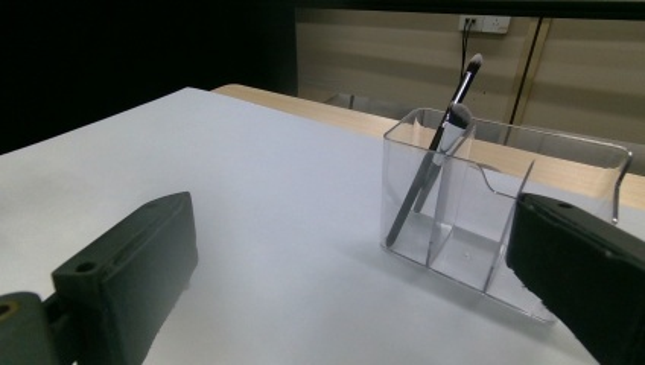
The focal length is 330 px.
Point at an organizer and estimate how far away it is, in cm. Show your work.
Pixel: (507, 160)
Edge pixels: (478, 290), (512, 126)
Size in pixels = sqrt((512 - 478)^2 + (290 - 126)^2) = 167 px
Physical size: about 11.4 cm
Distance = focal length * physical size / size in pixels = 330 * 11.4 / 167 = 22.5 cm
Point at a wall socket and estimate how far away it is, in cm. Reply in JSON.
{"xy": [493, 25], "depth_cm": 119.6}
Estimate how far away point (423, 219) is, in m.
0.230
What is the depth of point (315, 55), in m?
1.714
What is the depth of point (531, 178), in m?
0.223
